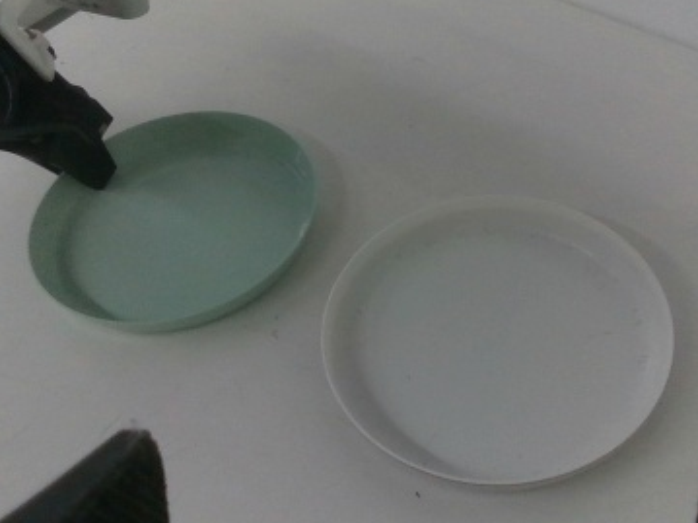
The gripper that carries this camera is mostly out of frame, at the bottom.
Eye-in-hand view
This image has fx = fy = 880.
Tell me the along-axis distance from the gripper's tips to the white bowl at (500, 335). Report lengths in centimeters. 35 centimeters
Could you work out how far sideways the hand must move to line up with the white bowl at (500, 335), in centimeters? Right 6 centimeters
